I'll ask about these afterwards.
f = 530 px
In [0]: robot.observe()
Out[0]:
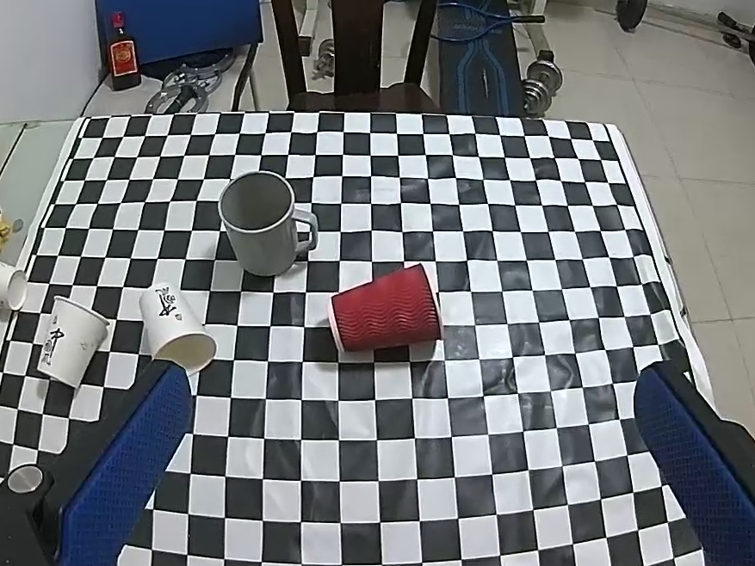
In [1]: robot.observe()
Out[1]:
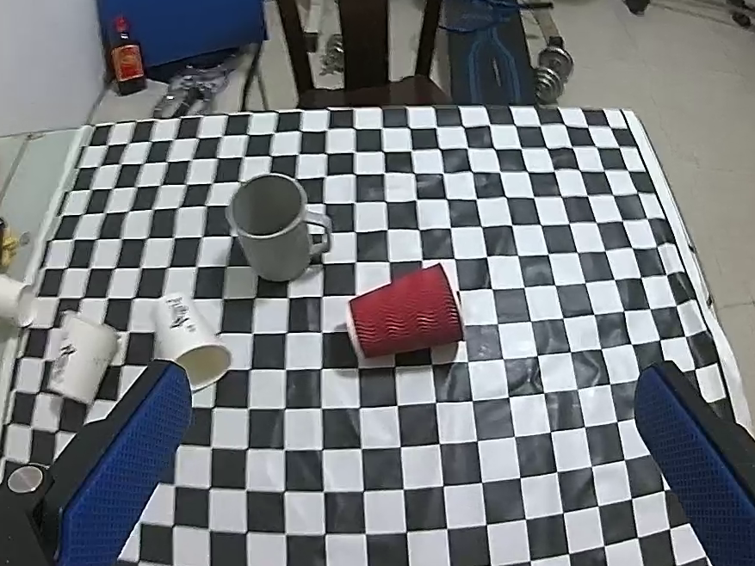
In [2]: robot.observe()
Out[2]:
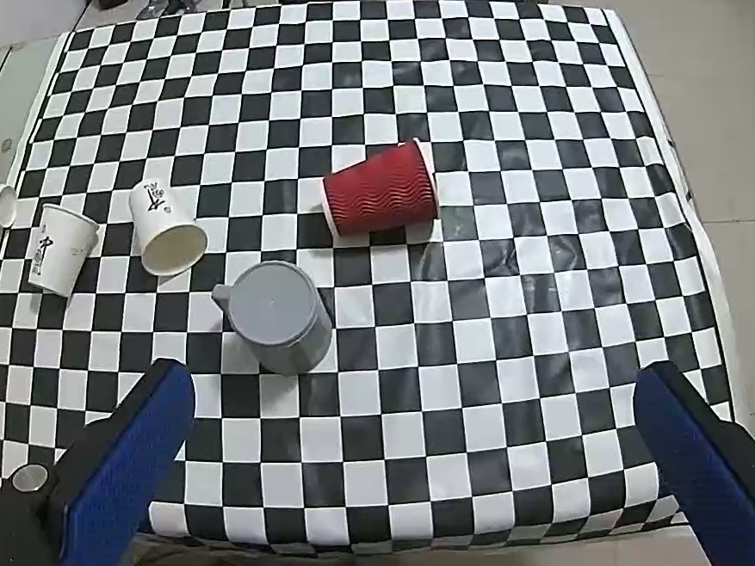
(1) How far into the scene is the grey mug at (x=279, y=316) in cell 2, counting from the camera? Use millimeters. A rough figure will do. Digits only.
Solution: 416
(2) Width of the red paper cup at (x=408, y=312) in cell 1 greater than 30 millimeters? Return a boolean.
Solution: True
